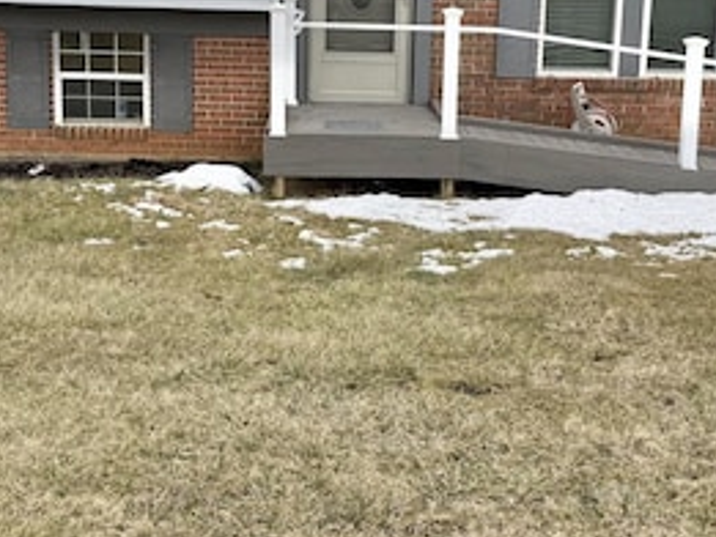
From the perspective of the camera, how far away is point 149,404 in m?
4.28

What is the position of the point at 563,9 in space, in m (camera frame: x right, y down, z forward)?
(1.81, -2.28, 9.69)

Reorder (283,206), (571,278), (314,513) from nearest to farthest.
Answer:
(314,513), (571,278), (283,206)

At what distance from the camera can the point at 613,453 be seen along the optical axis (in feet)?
12.8

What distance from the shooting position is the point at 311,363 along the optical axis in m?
4.79

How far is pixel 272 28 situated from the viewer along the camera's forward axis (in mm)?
8496

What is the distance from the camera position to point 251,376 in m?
4.61

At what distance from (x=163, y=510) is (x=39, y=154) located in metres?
6.82

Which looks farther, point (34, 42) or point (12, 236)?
point (34, 42)

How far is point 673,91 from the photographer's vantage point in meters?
9.86

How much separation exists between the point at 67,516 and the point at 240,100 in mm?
6674

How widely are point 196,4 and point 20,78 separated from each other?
1.75 meters

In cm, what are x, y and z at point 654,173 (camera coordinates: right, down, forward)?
(221, -71, 832)

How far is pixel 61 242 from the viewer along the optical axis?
6.98 metres

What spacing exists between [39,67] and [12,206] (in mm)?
2252

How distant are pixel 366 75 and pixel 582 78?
1929mm

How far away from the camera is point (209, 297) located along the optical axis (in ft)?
19.0

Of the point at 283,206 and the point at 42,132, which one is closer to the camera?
the point at 283,206

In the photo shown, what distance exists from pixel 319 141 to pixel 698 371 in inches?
160

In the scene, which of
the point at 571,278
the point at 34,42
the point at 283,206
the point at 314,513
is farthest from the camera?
the point at 34,42

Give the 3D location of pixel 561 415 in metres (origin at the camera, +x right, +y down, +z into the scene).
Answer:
(0.76, 0.54, 4.28)

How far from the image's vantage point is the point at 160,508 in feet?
11.3
